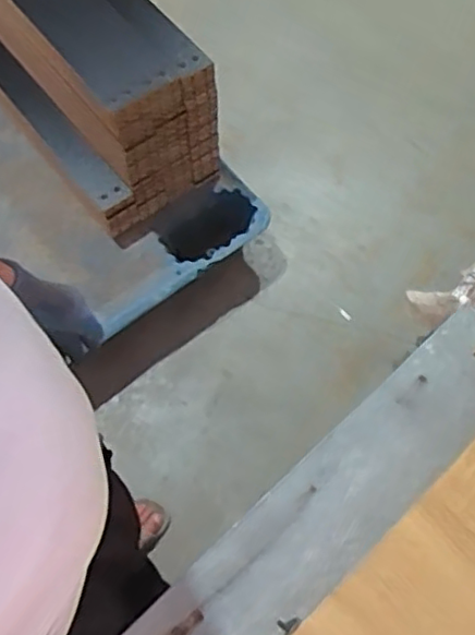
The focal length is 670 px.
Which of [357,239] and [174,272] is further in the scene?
[357,239]

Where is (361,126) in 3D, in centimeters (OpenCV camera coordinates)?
(33.4, -51.7, 178.1)

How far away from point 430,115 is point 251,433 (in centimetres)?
100.0

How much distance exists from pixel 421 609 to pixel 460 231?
3.943ft

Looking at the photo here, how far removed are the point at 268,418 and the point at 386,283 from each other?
0.44 m

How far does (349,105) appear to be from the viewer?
1813mm

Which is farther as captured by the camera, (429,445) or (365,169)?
(365,169)

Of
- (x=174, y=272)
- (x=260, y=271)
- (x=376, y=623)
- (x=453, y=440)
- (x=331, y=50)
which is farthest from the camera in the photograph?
(x=331, y=50)

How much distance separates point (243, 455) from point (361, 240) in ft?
1.98

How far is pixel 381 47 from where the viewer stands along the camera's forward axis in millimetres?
1905

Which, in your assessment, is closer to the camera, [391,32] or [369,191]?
[369,191]

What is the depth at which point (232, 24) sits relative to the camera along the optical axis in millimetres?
1949

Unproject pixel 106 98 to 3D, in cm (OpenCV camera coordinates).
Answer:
(-25.1, -41.9, 128.4)

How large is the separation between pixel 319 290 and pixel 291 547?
3.357 ft

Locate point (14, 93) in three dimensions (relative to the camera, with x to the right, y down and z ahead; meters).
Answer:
(-0.517, -0.521, 1.568)

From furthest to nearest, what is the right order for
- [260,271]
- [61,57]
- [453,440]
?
[260,271]
[61,57]
[453,440]

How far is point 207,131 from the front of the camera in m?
1.44

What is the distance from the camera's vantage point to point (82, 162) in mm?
1498

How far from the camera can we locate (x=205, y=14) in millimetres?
1975

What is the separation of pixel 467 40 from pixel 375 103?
370 mm

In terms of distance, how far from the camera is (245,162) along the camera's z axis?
69.03 inches

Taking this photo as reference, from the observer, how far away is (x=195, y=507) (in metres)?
1.41

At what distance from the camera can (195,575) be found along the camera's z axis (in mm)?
639
